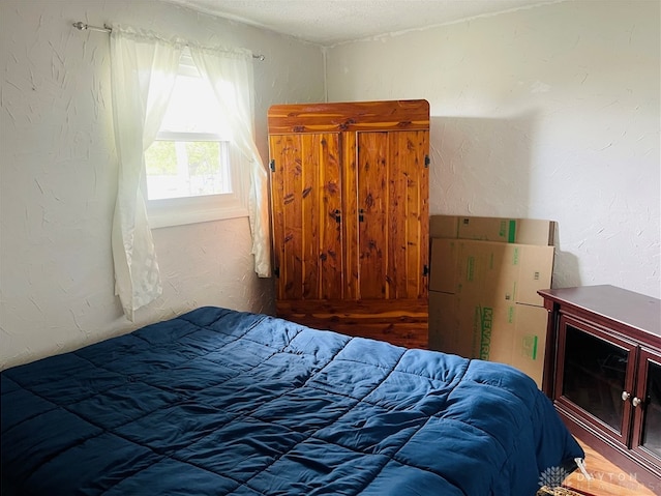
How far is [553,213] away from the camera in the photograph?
286cm

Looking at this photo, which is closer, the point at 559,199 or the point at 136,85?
the point at 136,85

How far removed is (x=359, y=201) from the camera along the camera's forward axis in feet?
9.46

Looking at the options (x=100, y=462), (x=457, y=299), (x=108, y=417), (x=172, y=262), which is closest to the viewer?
(x=100, y=462)

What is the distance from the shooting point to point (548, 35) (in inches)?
108

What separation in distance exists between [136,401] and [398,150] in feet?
6.11

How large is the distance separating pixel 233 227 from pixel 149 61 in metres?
1.02

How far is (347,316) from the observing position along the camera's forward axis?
2997mm

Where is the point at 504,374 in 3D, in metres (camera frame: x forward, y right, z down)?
(1.88, 0.65, 0.47)

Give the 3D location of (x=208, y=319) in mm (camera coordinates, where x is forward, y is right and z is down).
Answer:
(2607, -637, 373)

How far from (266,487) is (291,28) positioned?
106 inches

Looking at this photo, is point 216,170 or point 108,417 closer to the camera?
point 108,417

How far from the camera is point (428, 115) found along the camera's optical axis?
280cm

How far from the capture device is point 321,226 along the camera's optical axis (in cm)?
294

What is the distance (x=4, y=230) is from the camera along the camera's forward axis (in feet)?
6.58

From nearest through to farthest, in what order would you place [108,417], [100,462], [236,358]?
1. [100,462]
2. [108,417]
3. [236,358]

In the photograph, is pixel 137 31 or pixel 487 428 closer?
pixel 487 428

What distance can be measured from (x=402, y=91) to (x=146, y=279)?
2.02 metres

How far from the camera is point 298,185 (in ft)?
9.57

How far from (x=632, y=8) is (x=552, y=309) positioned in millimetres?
1540

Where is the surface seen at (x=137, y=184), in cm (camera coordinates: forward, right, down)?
(240, -93, -30)

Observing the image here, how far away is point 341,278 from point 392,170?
694mm

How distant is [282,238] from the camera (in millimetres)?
2988
